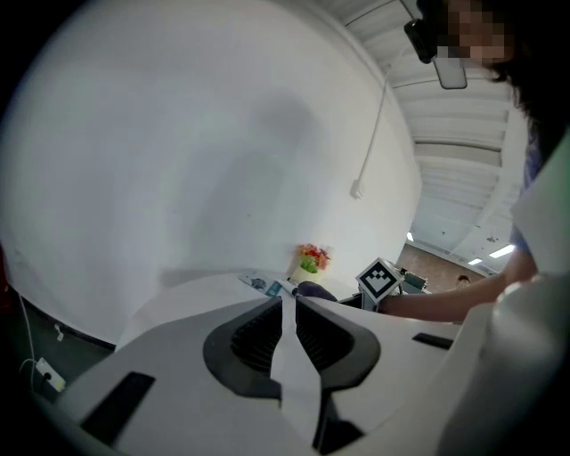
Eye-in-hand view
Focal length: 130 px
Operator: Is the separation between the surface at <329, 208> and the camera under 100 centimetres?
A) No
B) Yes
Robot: B
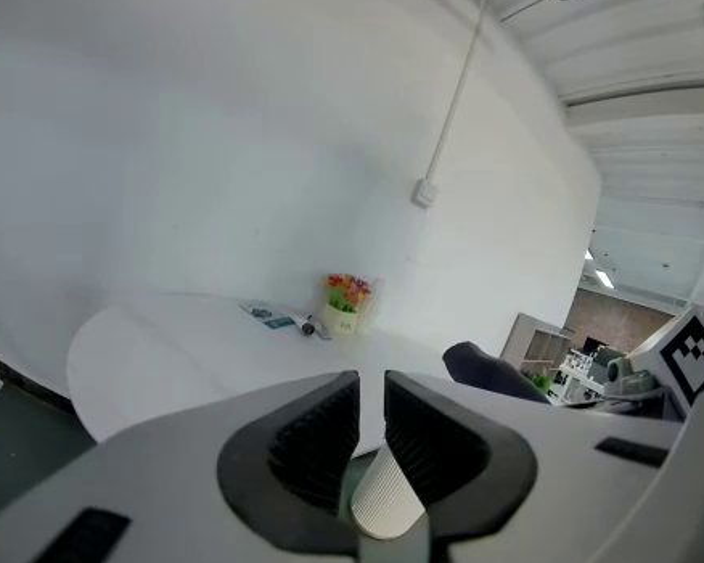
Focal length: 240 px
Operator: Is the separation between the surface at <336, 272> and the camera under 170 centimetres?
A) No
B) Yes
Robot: B
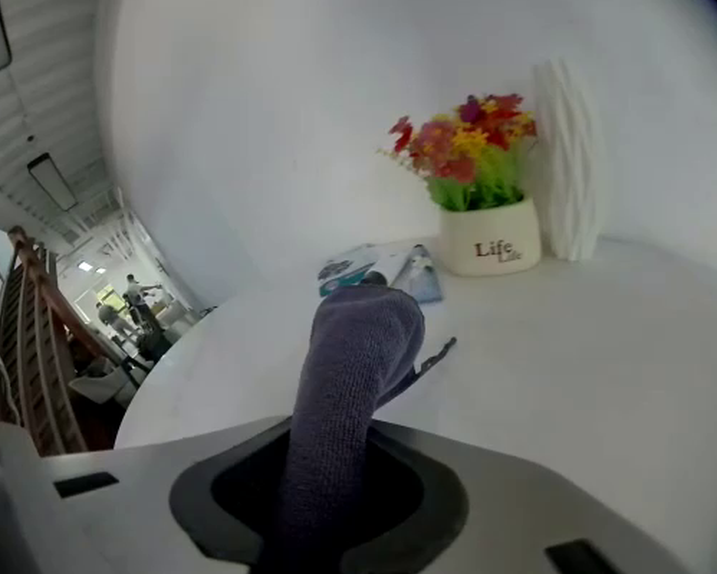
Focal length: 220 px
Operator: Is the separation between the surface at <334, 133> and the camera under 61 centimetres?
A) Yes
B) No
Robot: A
